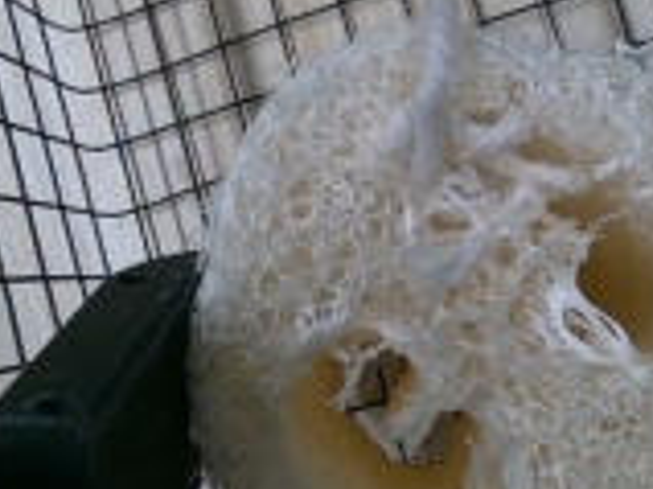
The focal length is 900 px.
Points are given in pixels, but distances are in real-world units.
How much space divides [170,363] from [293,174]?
0.071 feet

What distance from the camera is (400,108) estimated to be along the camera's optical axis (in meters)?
0.068

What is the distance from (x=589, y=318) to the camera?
0.232ft

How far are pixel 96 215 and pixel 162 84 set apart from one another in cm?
3.0

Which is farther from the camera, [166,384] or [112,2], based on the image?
[112,2]

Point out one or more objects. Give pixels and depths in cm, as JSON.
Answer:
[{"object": "pale loofah sponge", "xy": [478, 371], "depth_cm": 7.1}]

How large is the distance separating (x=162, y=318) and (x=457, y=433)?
0.028 m

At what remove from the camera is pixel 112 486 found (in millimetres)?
69

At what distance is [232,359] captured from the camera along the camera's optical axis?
0.245 ft

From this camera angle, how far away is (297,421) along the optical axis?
7.4cm

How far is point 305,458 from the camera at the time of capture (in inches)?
2.95

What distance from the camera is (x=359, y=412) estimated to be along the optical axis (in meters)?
0.078

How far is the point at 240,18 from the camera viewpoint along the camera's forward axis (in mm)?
184

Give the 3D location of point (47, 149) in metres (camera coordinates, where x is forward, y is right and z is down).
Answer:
(0.182, -0.055, -0.019)

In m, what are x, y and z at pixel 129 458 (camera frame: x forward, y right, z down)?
(0.072, -0.015, 0.017)

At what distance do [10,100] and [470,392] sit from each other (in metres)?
0.150

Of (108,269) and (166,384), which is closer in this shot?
(166,384)
